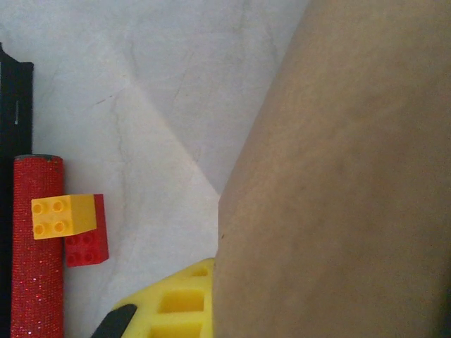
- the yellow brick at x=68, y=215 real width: 0.031 m
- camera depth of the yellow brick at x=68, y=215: 0.214 m
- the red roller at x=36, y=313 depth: 0.230 m
